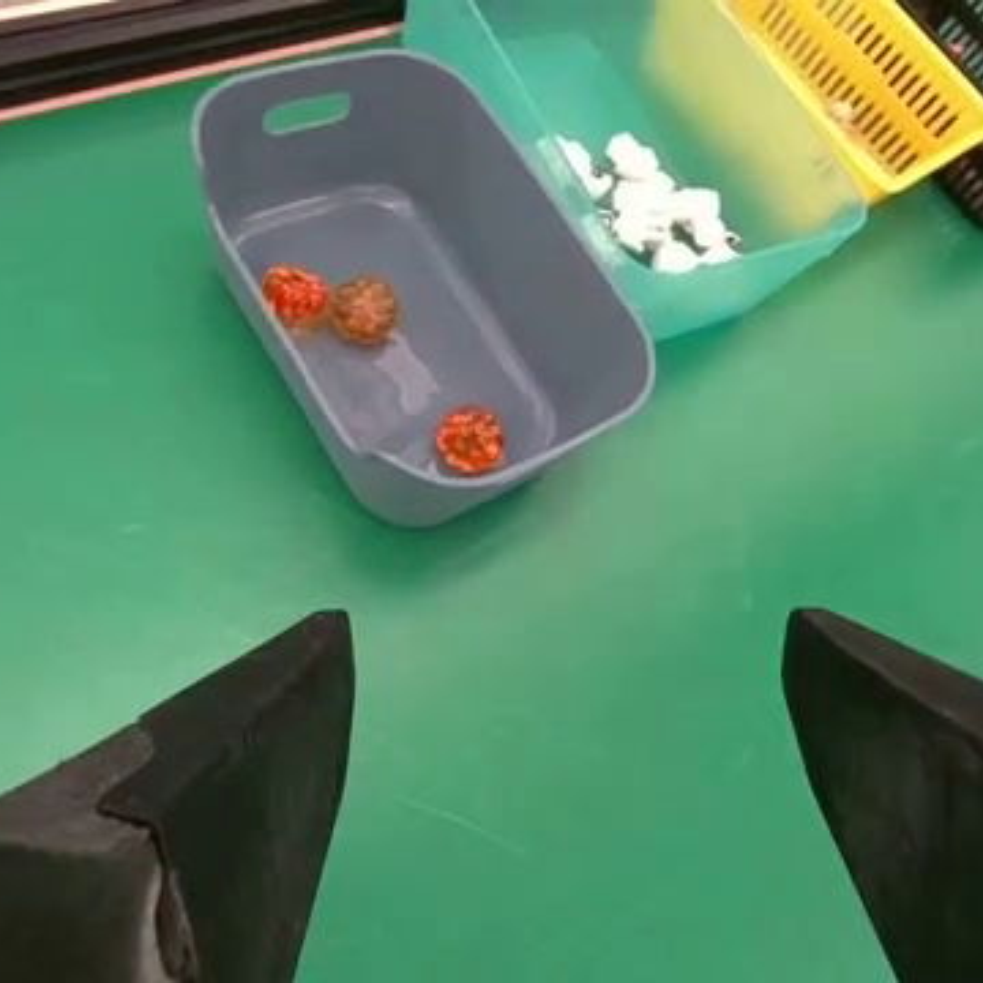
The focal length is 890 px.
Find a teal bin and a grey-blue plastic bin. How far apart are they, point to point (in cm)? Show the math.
Teal bin: at (585, 69), depth ≈ 42.7 cm
Grey-blue plastic bin: at (367, 178), depth ≈ 34.0 cm
Gap across the image ≈ 12.7 cm
Depth gap = 42.7 - 34.0 = 8.7 cm
Straight-line distance = √(gap across the image² + depth gap²) = √(12.7² + 8.7²) = 15.4 cm
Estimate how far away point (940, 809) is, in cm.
7.5
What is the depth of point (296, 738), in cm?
8.3
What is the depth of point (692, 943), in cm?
28.3
